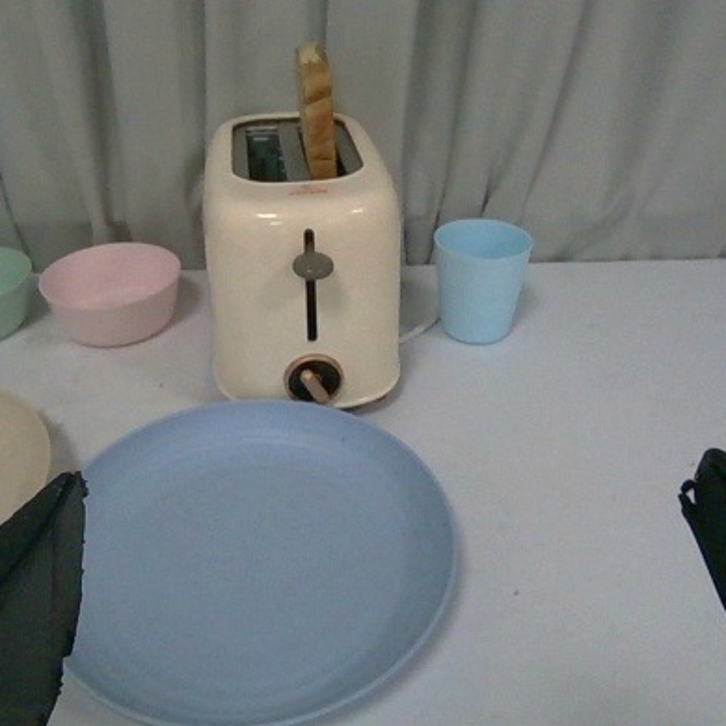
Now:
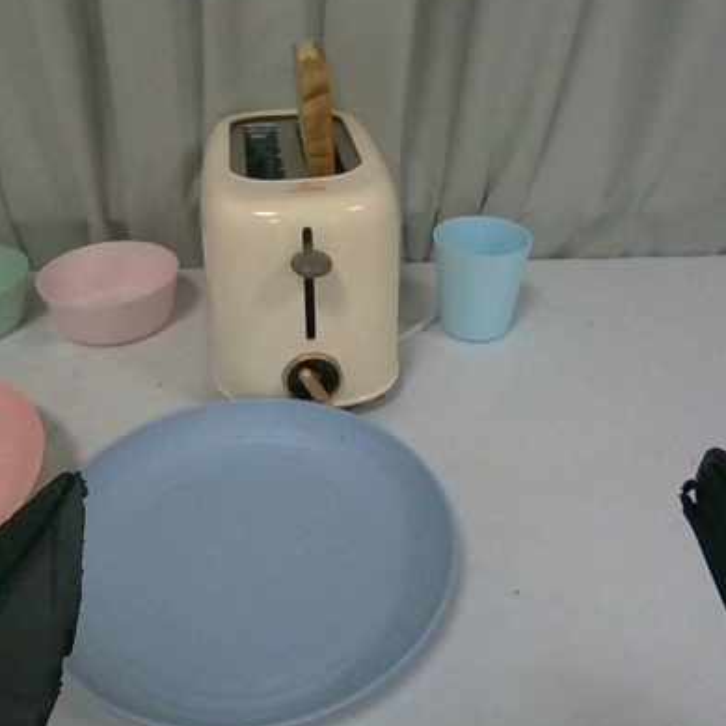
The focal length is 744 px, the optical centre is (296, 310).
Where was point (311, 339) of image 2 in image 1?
[313, 341]
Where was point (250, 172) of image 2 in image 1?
[252, 174]
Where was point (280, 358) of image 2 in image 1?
[281, 359]
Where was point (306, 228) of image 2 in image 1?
[307, 230]
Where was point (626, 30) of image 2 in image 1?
[627, 34]
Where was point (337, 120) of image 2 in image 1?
[339, 123]
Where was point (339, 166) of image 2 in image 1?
[341, 169]
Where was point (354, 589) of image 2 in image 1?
[355, 589]
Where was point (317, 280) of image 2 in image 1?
[319, 282]
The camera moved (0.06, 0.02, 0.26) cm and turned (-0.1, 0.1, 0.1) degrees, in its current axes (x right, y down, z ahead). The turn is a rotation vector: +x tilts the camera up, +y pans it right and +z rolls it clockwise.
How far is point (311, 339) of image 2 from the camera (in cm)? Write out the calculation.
In image 1: (313, 341)
Lens distortion: small
Without the rotation = (313, 341) rotated by (0.1, -0.1, -0.1) degrees = (312, 340)
Disparity in x = 312 - 311 = 1 px, too small to triangulate
Estimated depth ≈ 48.3 cm
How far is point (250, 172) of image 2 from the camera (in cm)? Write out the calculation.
In image 1: (252, 174)
Lens distortion: small
Without the rotation = (252, 174) rotated by (0.1, -0.1, -0.1) degrees = (250, 173)
Disparity in y = 173 - 172 = 1 px, too small to triangulate
Estimated depth ≈ 51.4 cm
